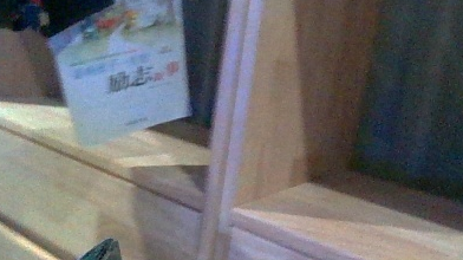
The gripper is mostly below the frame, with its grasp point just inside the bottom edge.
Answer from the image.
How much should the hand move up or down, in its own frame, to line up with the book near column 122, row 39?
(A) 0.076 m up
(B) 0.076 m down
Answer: (B)
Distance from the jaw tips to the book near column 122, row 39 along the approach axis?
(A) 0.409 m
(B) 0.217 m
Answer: (A)
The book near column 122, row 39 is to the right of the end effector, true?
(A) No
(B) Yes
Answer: (A)
